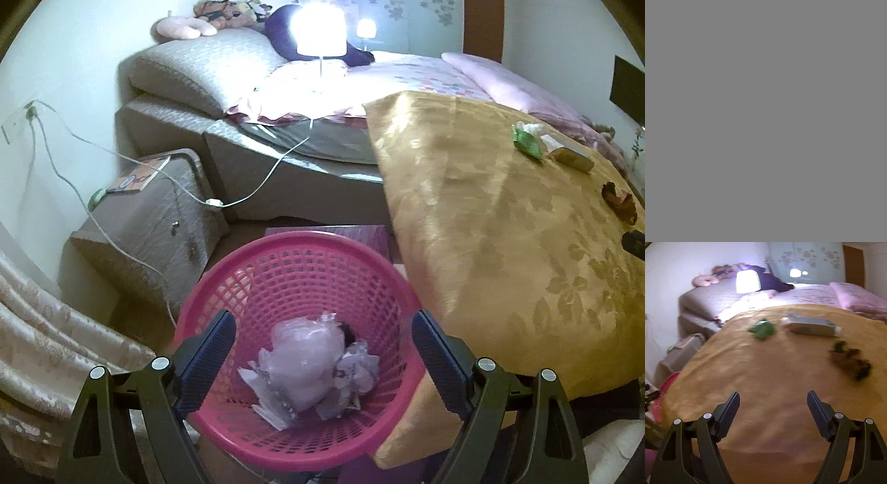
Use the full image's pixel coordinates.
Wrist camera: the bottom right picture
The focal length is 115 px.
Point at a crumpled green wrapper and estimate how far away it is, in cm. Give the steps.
Position in the image: (763, 330)
Endpoints: (754, 336), (773, 323)
Apparent size = sqrt((773 - 754)^2 + (336 - 323)^2) = 23 px
Real size: about 5.0 cm
Distance from the camera = focal length * real size / apparent size = 115 * 5.0 / 23 = 25.0 cm
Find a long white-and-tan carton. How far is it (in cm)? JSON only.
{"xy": [811, 325], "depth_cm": 21.2}
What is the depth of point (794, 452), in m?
0.092
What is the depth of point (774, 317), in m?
0.318
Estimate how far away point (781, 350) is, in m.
0.207
